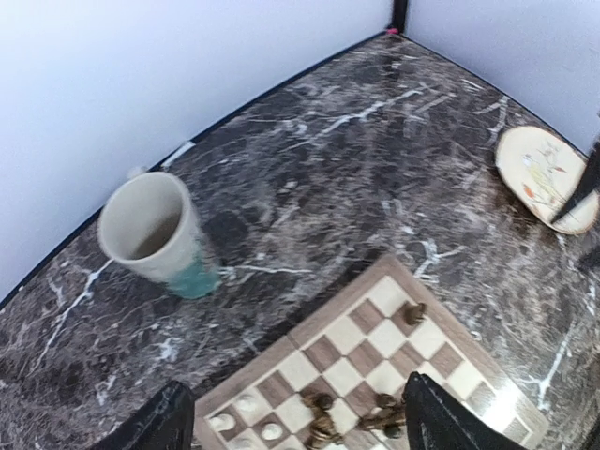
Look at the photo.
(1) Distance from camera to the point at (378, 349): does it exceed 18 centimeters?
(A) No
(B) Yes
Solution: (B)
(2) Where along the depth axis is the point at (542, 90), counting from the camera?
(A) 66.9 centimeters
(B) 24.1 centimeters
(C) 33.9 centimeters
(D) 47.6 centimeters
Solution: (D)
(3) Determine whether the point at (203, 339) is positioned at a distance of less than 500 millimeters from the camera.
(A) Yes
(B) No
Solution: (A)
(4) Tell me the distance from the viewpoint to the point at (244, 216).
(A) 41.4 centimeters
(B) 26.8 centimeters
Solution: (A)
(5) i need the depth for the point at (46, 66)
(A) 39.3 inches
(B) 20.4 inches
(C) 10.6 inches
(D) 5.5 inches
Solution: (C)
